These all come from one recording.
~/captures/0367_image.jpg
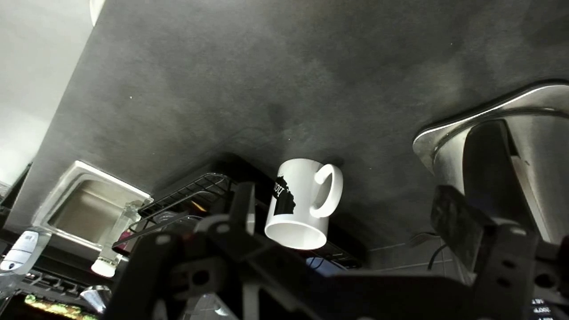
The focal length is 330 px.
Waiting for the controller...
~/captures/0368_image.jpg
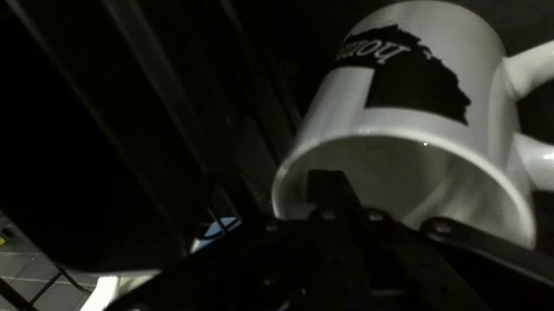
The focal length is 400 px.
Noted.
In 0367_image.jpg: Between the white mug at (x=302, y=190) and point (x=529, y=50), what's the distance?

11.3 inches

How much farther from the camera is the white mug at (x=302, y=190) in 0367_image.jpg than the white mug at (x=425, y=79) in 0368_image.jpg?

12.1 inches

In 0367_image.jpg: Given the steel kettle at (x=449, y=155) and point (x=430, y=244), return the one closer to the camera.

the steel kettle at (x=449, y=155)

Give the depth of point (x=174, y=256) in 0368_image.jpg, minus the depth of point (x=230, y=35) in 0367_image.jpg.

-8.8 inches

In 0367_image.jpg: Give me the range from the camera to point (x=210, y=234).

4.3 inches

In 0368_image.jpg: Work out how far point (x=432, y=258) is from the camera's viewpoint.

4.0 inches

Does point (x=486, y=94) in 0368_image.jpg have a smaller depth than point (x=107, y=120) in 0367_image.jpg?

yes

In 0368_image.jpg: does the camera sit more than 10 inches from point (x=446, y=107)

no

